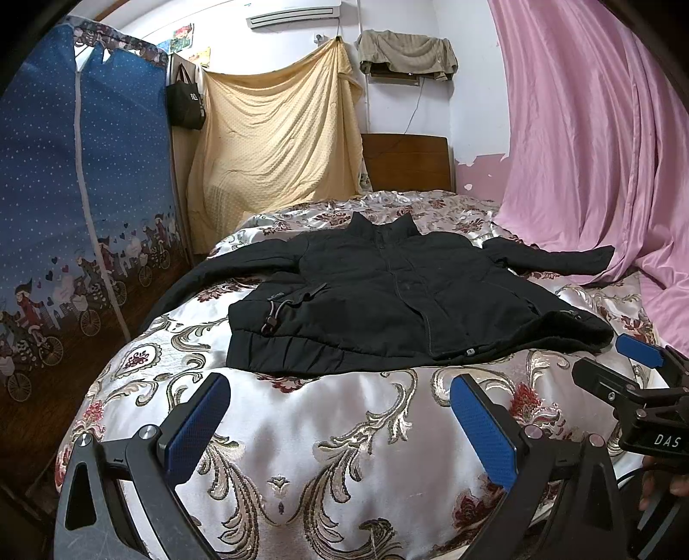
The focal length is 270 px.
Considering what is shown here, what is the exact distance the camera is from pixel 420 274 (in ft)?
1.668

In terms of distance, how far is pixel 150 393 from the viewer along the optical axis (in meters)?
0.188

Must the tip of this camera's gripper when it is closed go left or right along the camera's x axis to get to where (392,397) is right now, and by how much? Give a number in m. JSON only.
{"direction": "right", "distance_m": 0.038}

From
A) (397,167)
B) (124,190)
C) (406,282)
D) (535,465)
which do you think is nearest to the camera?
(535,465)

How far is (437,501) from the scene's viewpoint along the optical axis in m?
0.127

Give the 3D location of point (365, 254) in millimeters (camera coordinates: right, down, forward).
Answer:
(60, -108, 622)

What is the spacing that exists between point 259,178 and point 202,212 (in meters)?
0.410

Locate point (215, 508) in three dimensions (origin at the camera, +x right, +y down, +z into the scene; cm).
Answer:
(-7.6, 12.7, 11.0)

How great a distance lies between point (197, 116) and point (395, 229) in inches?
56.80

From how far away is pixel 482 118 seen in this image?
128.8cm

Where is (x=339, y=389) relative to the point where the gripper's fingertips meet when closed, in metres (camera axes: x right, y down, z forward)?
(0.000, 0.032, 0.060)

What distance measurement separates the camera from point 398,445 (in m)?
0.152

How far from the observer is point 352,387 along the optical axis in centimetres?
19.1

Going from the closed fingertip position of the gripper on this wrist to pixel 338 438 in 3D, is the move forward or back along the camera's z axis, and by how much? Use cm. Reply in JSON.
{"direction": "forward", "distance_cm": 2.5}

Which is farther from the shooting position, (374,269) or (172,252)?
(172,252)

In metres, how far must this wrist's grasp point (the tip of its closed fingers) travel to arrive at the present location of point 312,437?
0.063

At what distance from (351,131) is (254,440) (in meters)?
2.042

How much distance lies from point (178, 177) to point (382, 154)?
57.59 inches

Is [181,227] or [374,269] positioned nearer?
[374,269]

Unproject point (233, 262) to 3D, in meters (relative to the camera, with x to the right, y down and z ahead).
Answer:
(-0.231, -0.080, 0.537)

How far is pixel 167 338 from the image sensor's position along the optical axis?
289 millimetres

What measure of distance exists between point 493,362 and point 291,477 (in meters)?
0.190

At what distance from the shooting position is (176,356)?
257 millimetres

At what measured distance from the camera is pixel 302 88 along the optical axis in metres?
1.452

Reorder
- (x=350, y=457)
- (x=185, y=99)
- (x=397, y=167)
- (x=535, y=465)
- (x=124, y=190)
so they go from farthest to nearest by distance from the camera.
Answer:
(x=397, y=167) > (x=185, y=99) > (x=124, y=190) > (x=350, y=457) > (x=535, y=465)

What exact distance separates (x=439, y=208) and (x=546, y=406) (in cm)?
131.0
